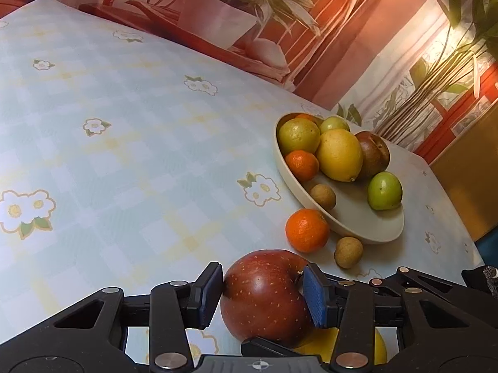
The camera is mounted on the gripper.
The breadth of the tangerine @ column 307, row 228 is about 3.5 centimeters.
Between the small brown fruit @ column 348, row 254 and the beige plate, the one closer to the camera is the small brown fruit.
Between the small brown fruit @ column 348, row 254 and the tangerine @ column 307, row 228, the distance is 5.3 centimeters.
